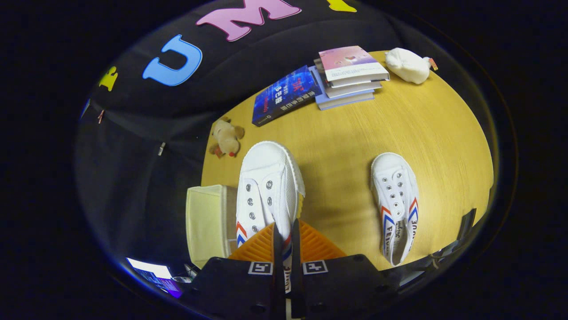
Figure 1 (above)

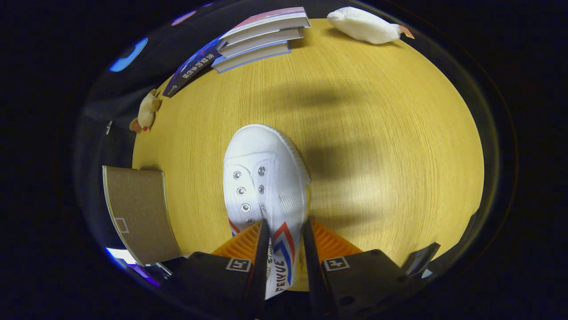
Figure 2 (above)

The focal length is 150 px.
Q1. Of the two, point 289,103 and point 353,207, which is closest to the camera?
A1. point 353,207

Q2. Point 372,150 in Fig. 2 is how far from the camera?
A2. around 5.6 in

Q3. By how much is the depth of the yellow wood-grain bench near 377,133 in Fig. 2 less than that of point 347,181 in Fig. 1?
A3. 5.9 in

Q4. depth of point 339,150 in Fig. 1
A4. around 12.6 in

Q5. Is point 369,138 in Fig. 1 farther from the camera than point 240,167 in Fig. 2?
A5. yes

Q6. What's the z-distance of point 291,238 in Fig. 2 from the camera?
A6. around 4.7 in

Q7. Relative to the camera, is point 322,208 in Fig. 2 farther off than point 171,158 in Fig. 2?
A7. no

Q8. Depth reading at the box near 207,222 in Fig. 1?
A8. around 14.2 in

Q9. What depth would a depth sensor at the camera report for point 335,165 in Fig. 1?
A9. around 12.4 in

